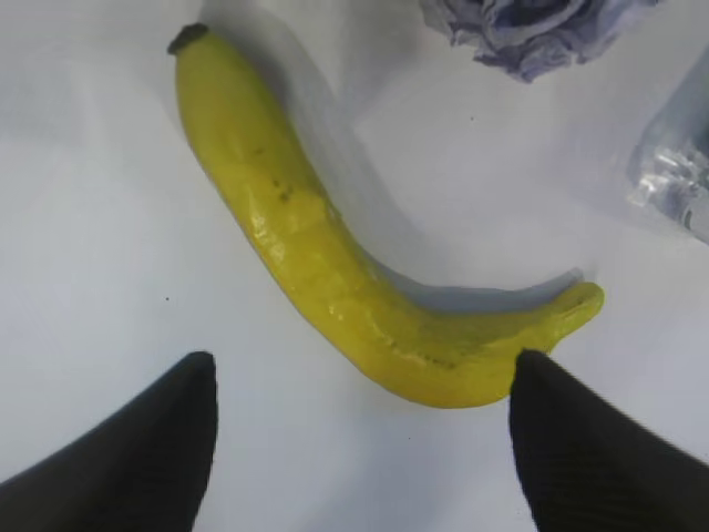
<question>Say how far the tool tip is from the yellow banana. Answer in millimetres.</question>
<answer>95 millimetres</answer>
